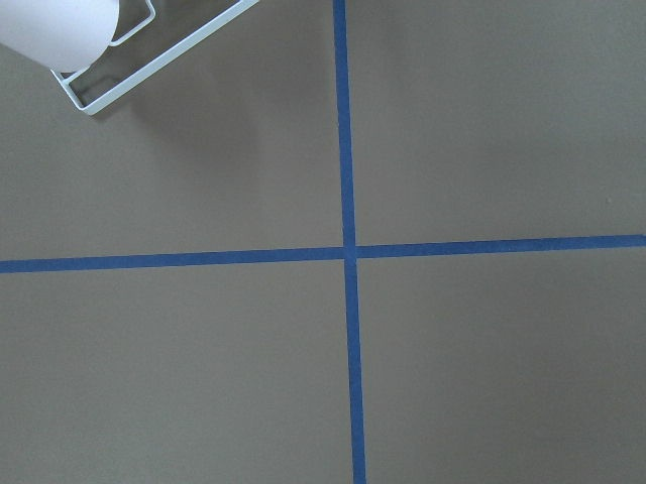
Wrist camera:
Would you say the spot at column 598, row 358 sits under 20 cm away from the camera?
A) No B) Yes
A
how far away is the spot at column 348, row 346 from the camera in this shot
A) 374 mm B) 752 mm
A
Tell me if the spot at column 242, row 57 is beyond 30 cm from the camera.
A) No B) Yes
B
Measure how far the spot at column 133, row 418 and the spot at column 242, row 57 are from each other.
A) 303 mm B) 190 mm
A
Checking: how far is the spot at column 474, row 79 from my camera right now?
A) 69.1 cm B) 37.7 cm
B
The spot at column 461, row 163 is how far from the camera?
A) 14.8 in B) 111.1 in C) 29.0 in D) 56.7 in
A
